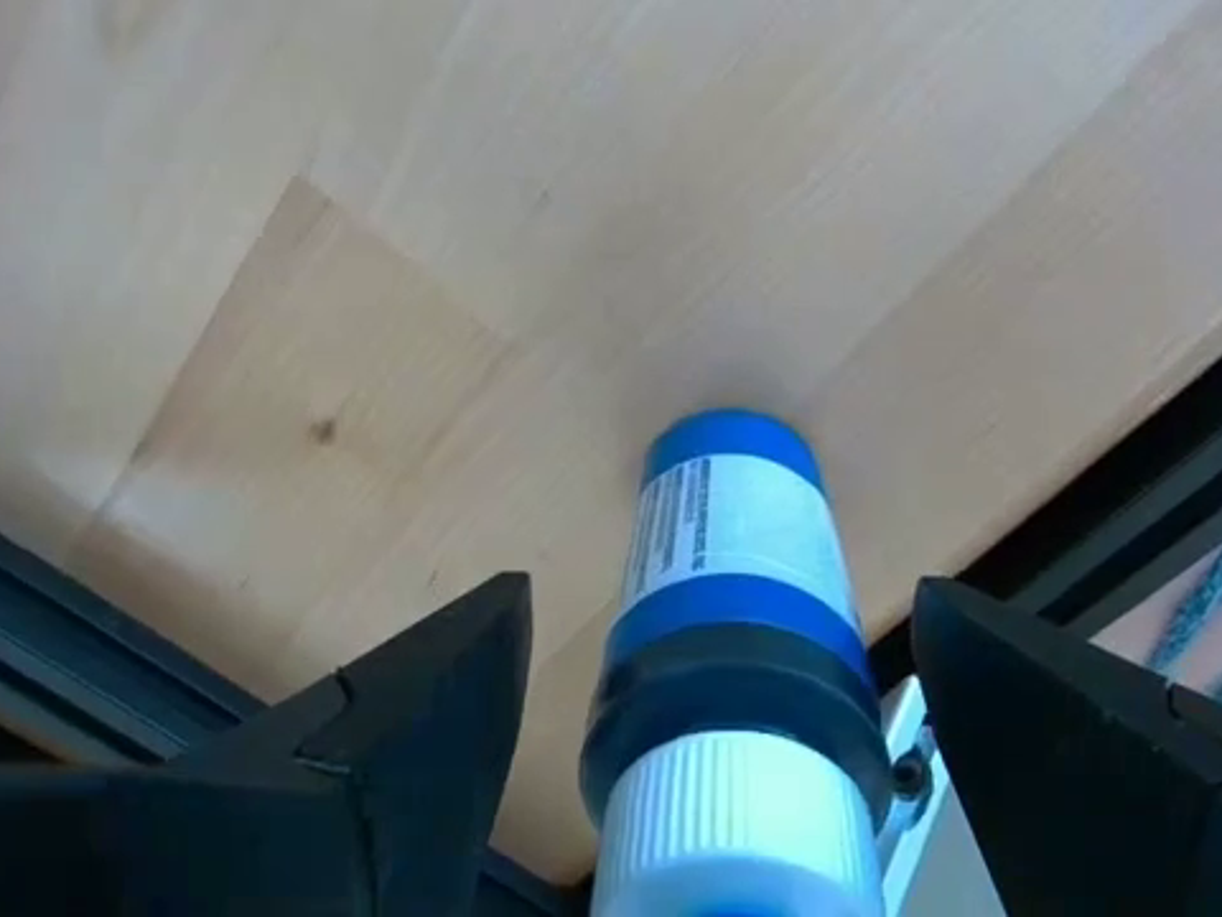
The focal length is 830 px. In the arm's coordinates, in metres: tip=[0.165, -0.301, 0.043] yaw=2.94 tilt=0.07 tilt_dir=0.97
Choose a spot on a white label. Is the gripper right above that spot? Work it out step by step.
White label: pixel (734, 518)
Spot straight below the gripper: (719, 610)
Error right in the image ≈ 0.002 m
Error up in the image ≈ 0.010 m
Image right, in the arm's axes = (cos(yaw), sin(yaw)) = (cos(2.94), sin(2.94)) = (-0.980, 0.200)
Image up, in the arm's axes = (-sin(yaw), cos(yaw)) = (-0.200, -0.980)
Move = error right * image right + error up * image up = 0.002 * (-0.980, 0.200) + 0.010 * (-0.200, -0.980) = (-0.004, -0.009) m
Goal = tip + move = (0.165, -0.301) + (-0.004, -0.009) = (0.161, -0.310) m
Length of the move = sqrt((-0.004)^2 + (-0.009)^2) = 0.010 m
Lined up (within 0.02 m)? 0.010 < 0.02, so yes
